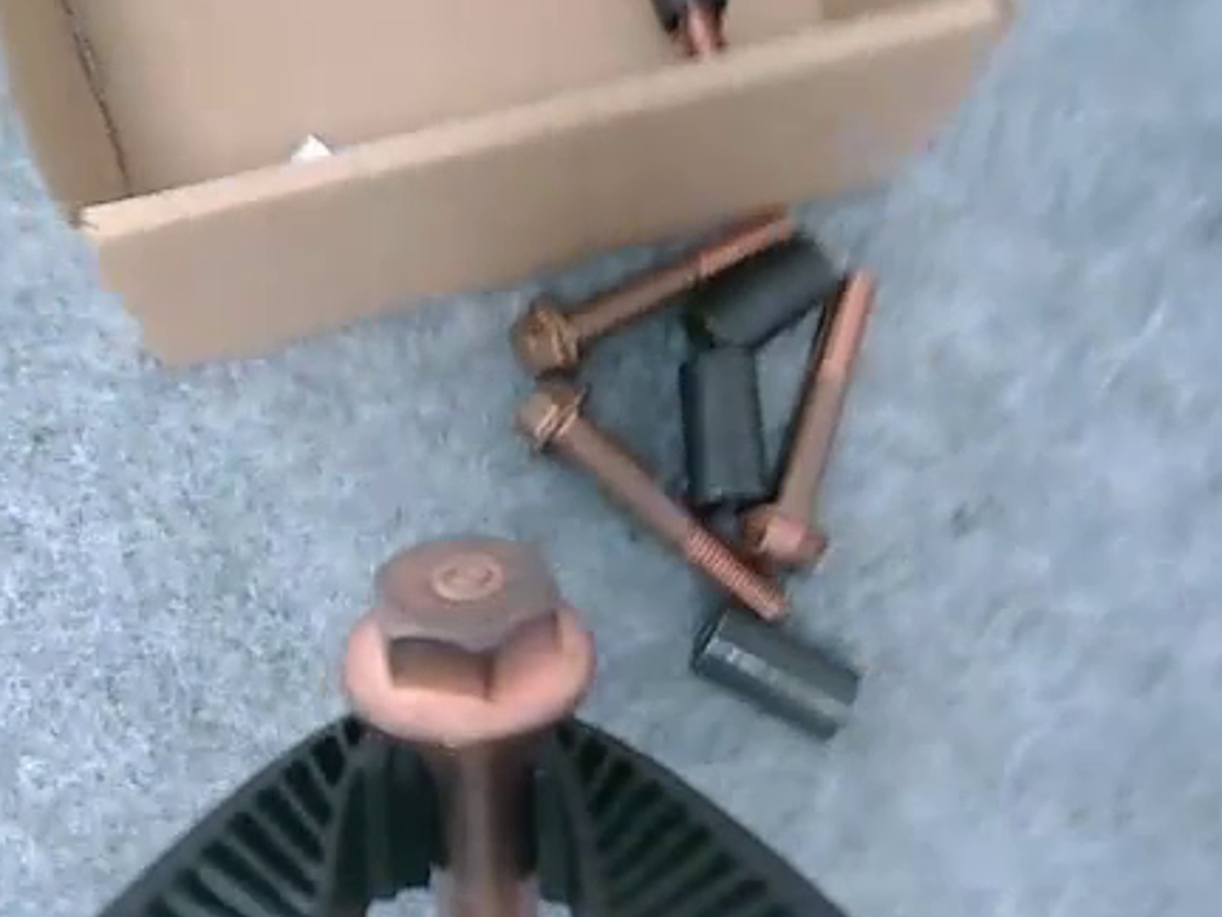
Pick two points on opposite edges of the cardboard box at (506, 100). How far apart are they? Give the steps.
Real size ~ 19.8 cm
Edge pixels: (15, 100), (957, 100)
Apparent size = 957 - 15 = 942 px
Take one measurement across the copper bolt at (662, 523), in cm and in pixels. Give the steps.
Real size ~ 6.9 cm
Edge pixels: (532, 394), (750, 609)
Apparent size = sqrt((750 - 532)**2 + (609 - 394)**2) = 306 px
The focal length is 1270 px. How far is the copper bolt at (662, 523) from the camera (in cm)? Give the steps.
Depth = focal length * real size / apparent size = 1270 * 6.9 / 306 = 28.6 cm
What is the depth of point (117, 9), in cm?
32.3
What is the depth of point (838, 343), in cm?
30.2
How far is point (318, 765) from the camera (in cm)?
11.5
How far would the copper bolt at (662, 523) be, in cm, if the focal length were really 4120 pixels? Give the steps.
Depth = focal length * real size / apparent size = 4120 * 6.9 / 306 = 92.9 cm
